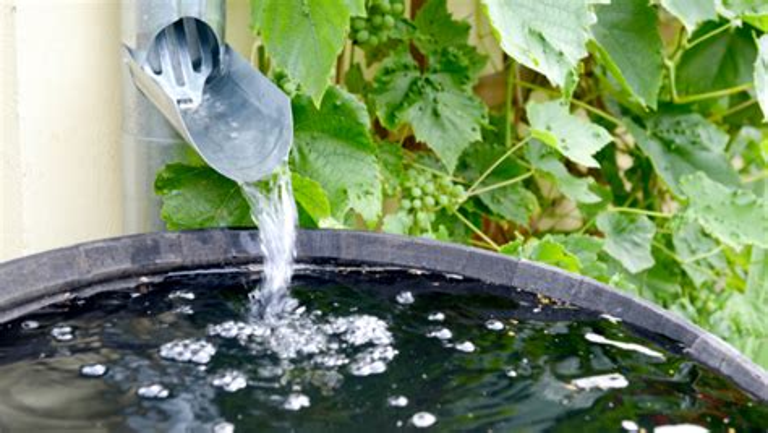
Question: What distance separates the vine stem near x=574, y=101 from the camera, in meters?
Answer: 1.83

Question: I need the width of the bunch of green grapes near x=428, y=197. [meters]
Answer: 0.06

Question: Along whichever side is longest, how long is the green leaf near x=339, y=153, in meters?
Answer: 0.13

